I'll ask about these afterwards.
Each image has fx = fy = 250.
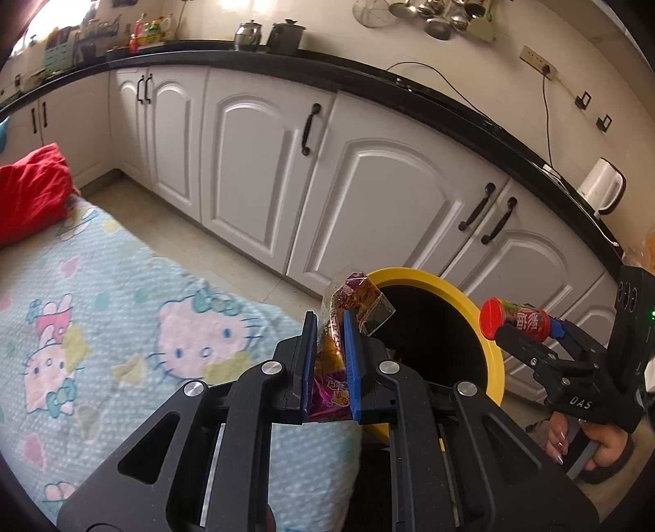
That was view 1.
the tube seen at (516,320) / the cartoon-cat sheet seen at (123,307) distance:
32.7 centimeters
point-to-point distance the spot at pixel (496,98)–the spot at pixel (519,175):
60.4 centimeters
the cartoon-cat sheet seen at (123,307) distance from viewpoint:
16.4 centimeters
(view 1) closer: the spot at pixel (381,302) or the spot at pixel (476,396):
The spot at pixel (476,396)
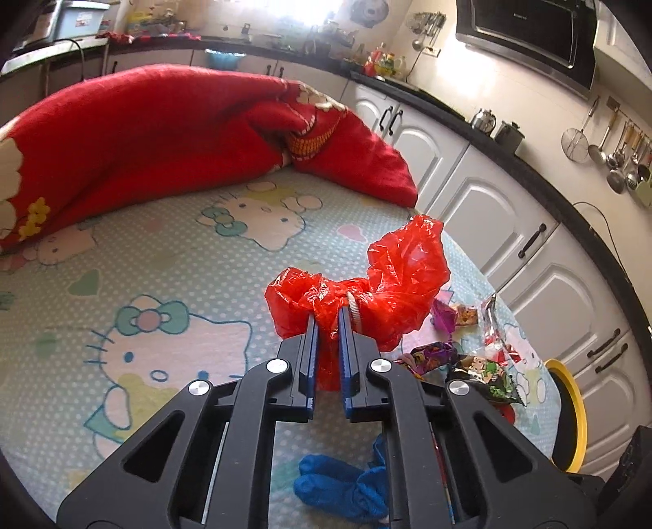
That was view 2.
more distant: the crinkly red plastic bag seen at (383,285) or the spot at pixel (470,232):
The spot at pixel (470,232)
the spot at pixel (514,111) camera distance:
85.9 centimeters
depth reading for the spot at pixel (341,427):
12.7 centimeters
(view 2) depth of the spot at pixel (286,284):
13.1 centimeters
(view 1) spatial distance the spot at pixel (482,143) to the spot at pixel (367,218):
31.6 centimeters
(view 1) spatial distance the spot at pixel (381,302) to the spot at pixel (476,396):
7.9 centimeters
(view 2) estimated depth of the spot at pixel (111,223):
15.7 centimeters
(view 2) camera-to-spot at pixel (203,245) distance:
18.3 centimeters
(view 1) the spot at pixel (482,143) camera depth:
36.6 centimeters
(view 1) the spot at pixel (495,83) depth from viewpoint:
61.2 centimeters
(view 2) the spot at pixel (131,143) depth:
15.3 centimeters
